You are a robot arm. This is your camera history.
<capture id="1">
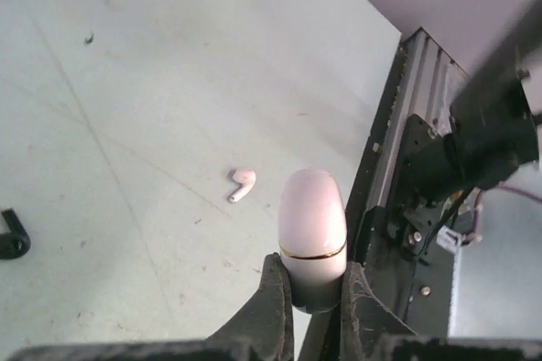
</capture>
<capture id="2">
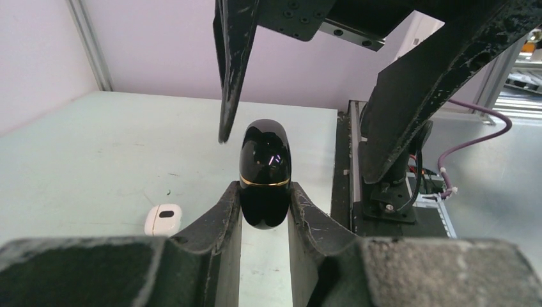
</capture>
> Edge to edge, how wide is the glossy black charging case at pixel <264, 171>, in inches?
A gripper closing on the glossy black charging case at pixel <264, 171> needs an opening of about 0.9 in.
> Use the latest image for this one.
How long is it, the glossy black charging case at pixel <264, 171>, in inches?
The longest visible dimension of the glossy black charging case at pixel <264, 171> is 2.0 in.
